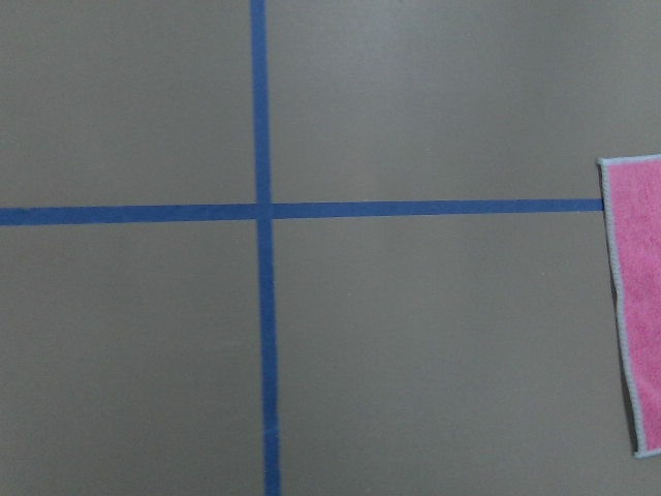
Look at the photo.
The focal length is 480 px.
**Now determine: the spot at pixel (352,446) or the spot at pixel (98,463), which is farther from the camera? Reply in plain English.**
It's the spot at pixel (352,446).

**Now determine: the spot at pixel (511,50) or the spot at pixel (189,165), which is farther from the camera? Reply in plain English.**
It's the spot at pixel (511,50).

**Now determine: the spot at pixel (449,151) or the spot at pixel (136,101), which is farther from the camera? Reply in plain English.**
It's the spot at pixel (449,151).

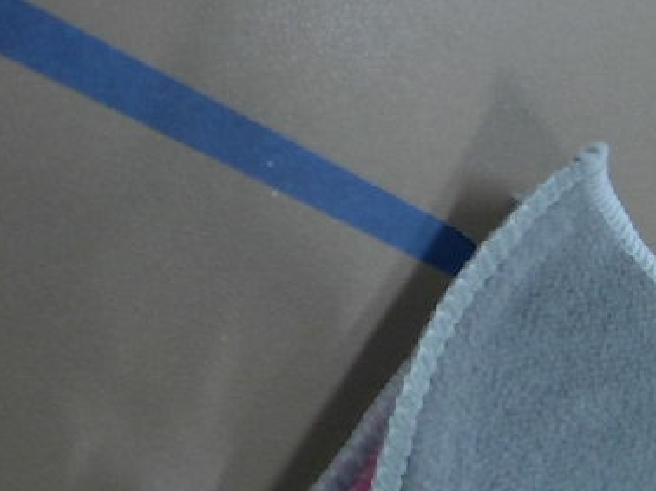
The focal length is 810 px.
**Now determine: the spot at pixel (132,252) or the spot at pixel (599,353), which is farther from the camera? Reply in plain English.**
It's the spot at pixel (599,353).

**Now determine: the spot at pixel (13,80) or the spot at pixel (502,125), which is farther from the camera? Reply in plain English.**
It's the spot at pixel (502,125).

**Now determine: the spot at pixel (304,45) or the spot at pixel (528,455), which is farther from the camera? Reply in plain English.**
It's the spot at pixel (528,455).

